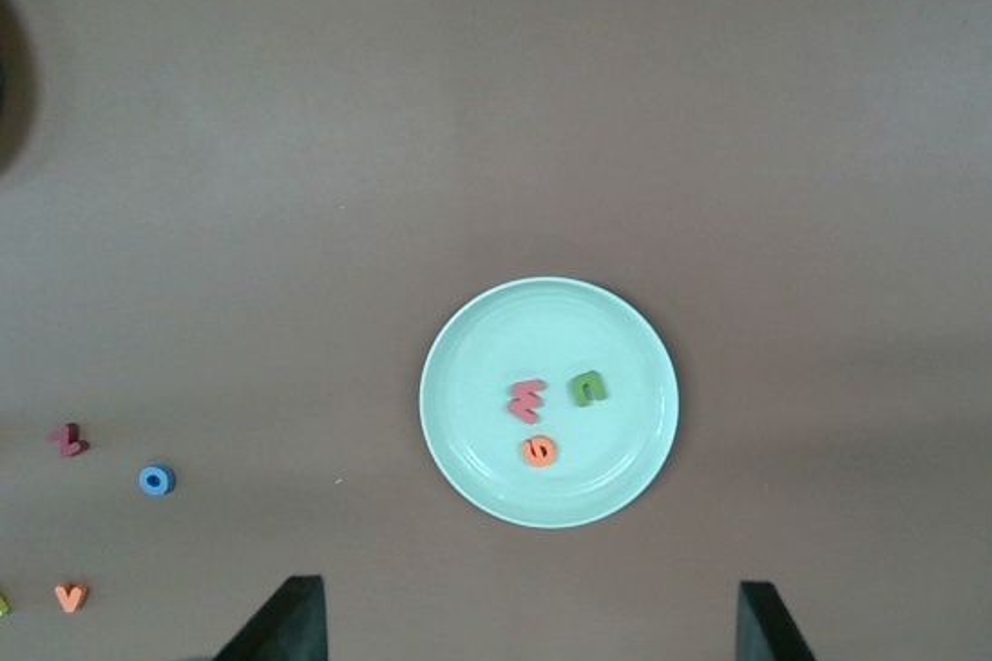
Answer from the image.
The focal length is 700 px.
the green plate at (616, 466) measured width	0.200 metres
